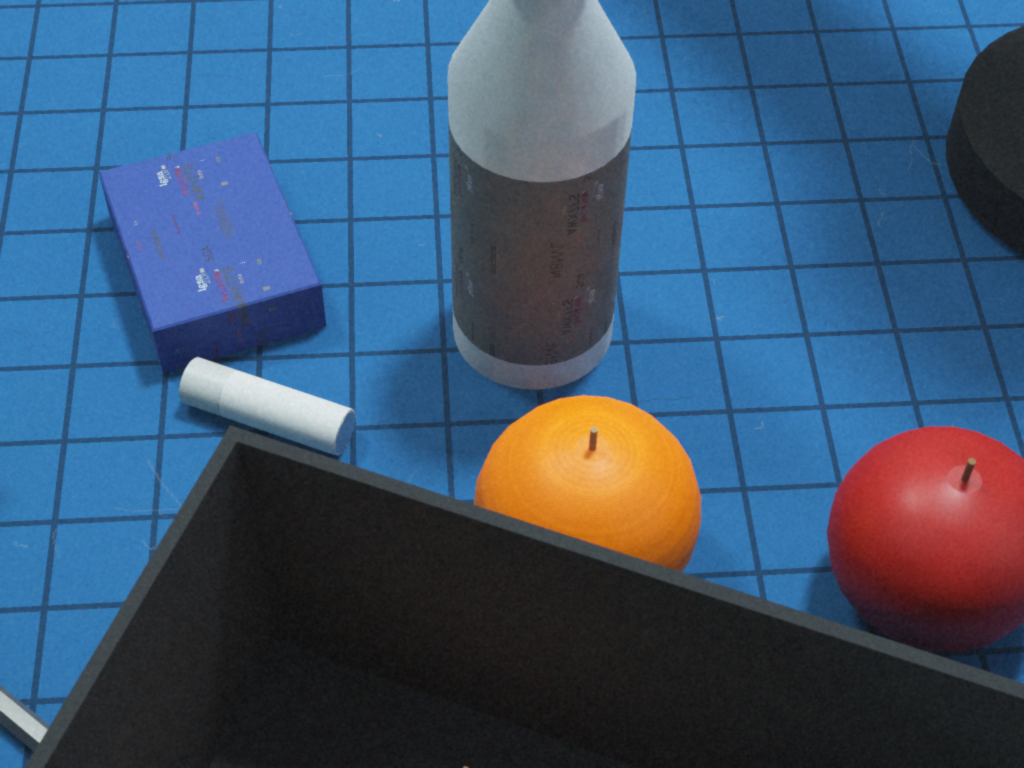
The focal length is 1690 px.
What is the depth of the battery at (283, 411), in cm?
63.6
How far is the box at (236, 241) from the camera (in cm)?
65.5
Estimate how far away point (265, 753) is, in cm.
55.4
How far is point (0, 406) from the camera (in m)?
0.643
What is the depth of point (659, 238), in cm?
70.1
